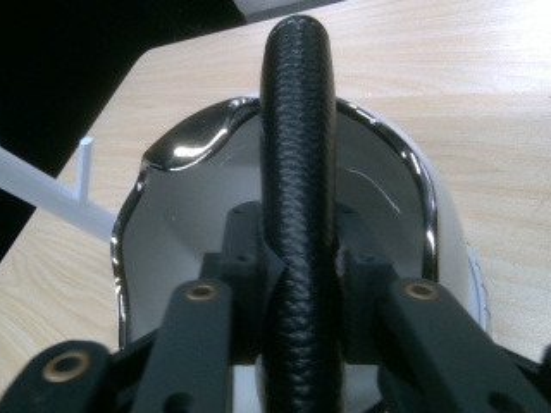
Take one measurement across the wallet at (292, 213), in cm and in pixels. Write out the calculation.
Real size: about 1.7 cm
Edge pixels: (262, 214), (334, 213)
Apparent size = sqrt((334 - 262)^2 + (214 - 213)^2) = 72 px
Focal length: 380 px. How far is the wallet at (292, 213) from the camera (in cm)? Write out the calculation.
Distance from the camera = focal length * real size / apparent size = 380 * 1.7 / 72 = 9.0 cm
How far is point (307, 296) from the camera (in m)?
0.079
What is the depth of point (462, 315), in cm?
6.2
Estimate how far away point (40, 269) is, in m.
0.402
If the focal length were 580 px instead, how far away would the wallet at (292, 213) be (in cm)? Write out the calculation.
Distance from the camera = focal length * real size / apparent size = 580 * 1.7 / 72 = 13.7 cm
